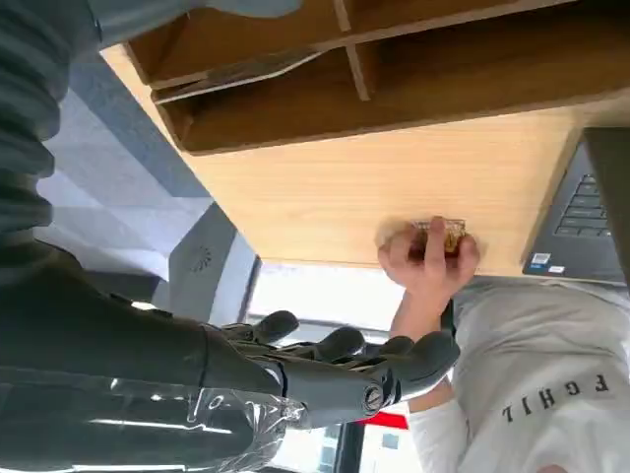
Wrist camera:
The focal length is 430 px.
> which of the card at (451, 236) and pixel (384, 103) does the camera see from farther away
The card at (451, 236)
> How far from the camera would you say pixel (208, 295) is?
129 cm
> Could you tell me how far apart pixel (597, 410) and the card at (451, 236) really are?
56 cm
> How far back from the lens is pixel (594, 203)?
38 cm
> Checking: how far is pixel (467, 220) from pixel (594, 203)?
13 cm
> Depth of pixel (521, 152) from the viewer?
35 cm
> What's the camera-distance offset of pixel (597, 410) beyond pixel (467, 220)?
29 cm
